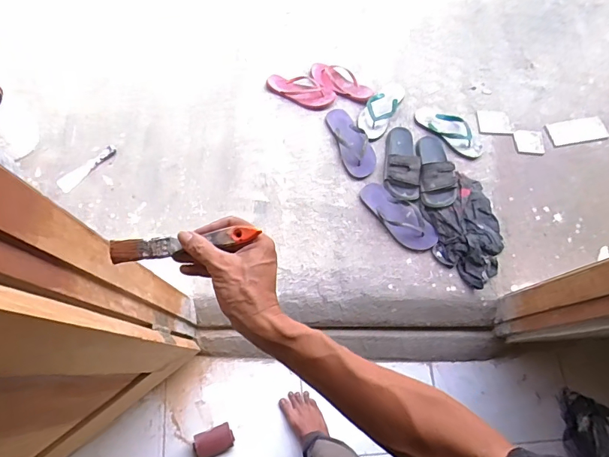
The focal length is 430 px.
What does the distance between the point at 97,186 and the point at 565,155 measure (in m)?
1.431

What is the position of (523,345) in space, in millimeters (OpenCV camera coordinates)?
(631, 338, 1255)

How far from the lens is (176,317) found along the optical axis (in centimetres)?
104.3

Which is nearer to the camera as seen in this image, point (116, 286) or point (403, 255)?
point (116, 286)

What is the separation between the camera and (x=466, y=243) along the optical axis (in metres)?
1.224

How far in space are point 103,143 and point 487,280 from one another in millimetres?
1238

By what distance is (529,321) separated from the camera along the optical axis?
1092 mm

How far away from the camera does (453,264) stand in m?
1.218

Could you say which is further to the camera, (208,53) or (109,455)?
(208,53)

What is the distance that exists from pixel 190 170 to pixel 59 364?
33.00 inches

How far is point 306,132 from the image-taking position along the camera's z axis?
1.385m

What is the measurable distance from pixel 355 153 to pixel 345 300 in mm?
450

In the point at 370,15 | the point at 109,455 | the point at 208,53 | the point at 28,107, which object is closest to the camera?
the point at 109,455

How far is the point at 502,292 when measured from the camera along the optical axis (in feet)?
3.985

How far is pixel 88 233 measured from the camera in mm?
579

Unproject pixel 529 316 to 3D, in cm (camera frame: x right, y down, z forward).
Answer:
(56.0, 22.0, 108.5)

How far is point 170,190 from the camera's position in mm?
1315

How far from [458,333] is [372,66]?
95.7 cm

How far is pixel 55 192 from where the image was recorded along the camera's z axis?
1.278m

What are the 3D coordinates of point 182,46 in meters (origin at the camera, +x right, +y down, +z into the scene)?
(-0.445, -0.660, 1.543)

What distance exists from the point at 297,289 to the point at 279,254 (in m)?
0.113

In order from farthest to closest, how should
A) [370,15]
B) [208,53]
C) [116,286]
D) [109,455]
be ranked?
[370,15] > [208,53] > [109,455] > [116,286]

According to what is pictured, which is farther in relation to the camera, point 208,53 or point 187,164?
point 208,53
